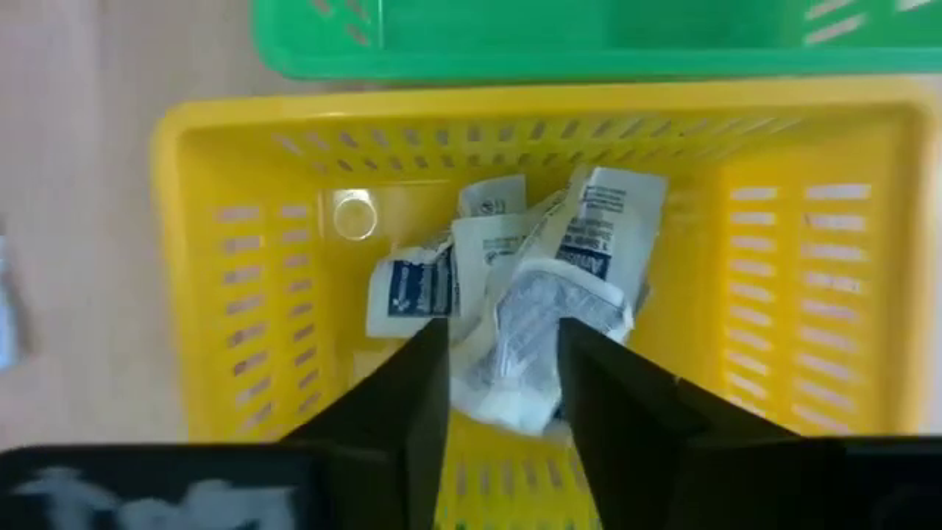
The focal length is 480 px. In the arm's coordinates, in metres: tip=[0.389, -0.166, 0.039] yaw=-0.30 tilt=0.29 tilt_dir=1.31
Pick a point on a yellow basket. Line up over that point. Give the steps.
Yellow basket: pixel (221, 295)
Where the gripper would land: (508, 327)
Error right in the picture ≈ -0.066 m
Error up in the picture ≈ 0.012 m
Picture right, in the arm's axes = (cos(yaw), sin(yaw)) = (cos(-0.30), sin(-0.30)) = (0.955, -0.296)
Picture up, in the arm's axes = (-sin(yaw), cos(yaw)) = (0.296, 0.955)
Move = error right × picture right + error up × picture up = -0.066 × (0.955, -0.296) + 0.012 × (0.296, 0.955) = (-0.059, 0.031) m
Goal = tip + move = (0.389, -0.166) + (-0.059, 0.031) = (0.330, -0.135) m
Distance to move = √((-0.059)² + 0.031²) = 0.067 m
Lined up to begin with (within 0.02 m)? 0.067 ≥ 0.02, so no
